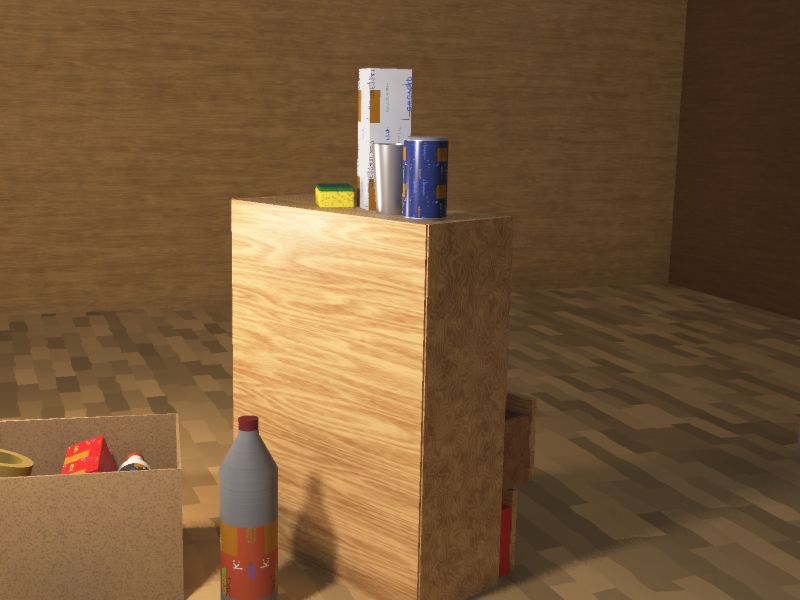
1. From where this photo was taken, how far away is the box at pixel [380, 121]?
The box at pixel [380, 121] sits about 5.5 ft away.
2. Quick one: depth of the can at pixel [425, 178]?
The camera is 5.1 ft from the can at pixel [425, 178].
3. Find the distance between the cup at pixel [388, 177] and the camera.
Roughly 5.4 ft.
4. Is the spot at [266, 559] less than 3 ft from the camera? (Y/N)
N.
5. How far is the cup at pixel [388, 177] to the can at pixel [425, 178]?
My estimate is 0.3 ft.
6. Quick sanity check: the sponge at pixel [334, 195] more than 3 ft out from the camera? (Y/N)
Y.
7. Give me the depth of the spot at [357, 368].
The spot at [357, 368] sits about 5.5 ft away.
